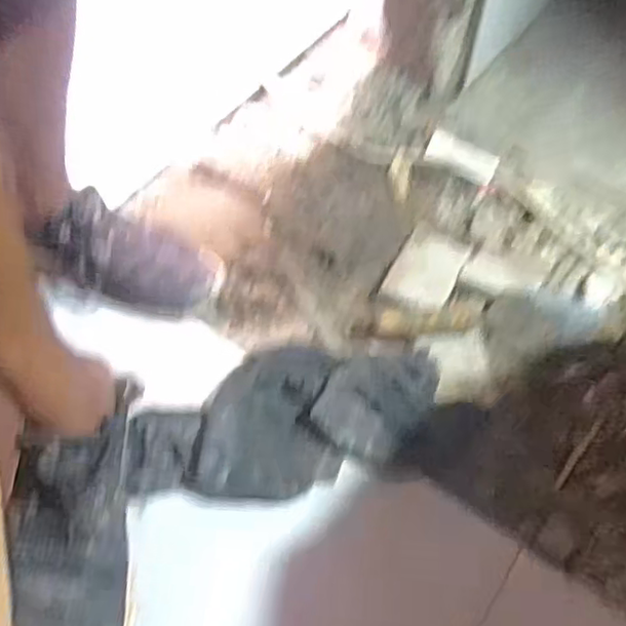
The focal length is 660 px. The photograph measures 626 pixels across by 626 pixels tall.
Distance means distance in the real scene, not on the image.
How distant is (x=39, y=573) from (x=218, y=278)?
0.340 metres

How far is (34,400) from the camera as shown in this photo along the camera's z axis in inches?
19.94

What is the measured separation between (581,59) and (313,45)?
41.3 cm

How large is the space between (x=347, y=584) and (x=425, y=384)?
0.215 m

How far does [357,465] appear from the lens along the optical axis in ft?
2.068

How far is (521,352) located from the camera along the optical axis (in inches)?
29.66

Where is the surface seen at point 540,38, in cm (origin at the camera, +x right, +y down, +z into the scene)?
(36.0, -43.5, 104.8)

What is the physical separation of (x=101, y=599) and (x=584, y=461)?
0.479 m

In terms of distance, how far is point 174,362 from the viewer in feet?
2.323

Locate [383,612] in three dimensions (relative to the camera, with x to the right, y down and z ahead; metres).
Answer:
(0.059, 0.250, 0.563)

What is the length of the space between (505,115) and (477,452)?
53.3 cm

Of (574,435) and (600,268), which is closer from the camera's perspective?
(574,435)

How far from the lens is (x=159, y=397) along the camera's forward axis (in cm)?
68.7

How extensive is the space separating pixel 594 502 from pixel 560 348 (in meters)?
0.176

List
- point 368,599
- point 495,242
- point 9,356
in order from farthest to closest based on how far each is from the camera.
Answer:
point 495,242, point 368,599, point 9,356

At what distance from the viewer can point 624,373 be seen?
0.738m

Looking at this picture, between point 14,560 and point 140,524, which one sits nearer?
point 14,560

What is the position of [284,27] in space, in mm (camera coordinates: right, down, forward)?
(-43, -439, 1005)

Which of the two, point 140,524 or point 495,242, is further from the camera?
point 495,242

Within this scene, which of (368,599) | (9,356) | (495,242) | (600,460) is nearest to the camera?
(9,356)

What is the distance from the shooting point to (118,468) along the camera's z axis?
0.571 m

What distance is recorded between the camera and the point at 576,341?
0.766 metres

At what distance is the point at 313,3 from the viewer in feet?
3.417
